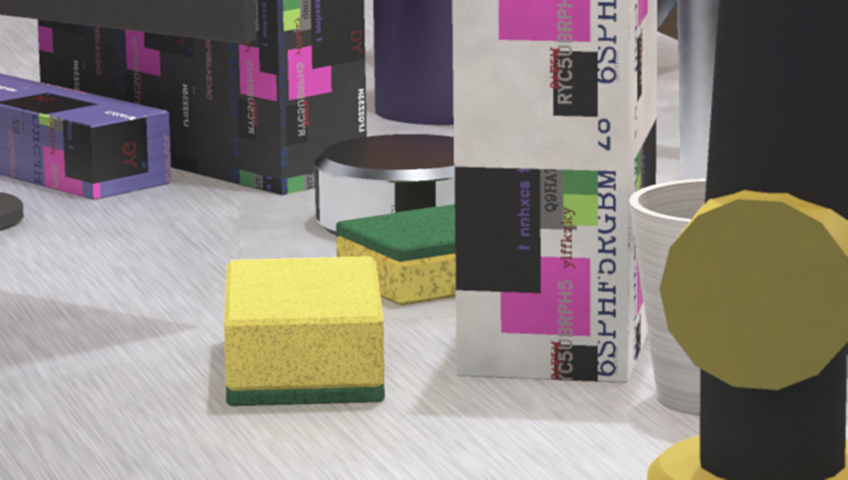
the depth at the sponge at pixel 303,332?
Answer: 4 ft
Point 604,378 to point 30,33, how far?
Answer: 3 ft
Range to point 16,215?
Answer: 5 ft
farther from camera: point 604,378 or point 45,114?
Answer: Point 45,114
